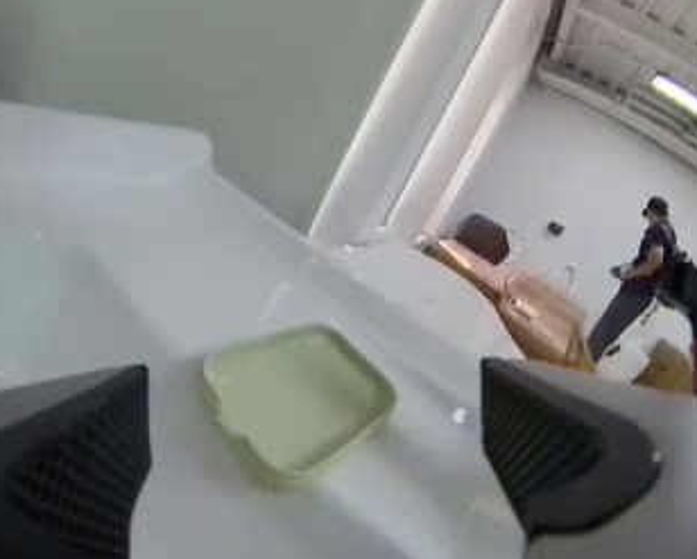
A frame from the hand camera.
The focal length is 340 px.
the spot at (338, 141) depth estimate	99.2 centimeters
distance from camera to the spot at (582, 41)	236.2 centimeters
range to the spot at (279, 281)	29.8 centimeters
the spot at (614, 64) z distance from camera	242.8 centimeters
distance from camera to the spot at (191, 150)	37.6 centimeters
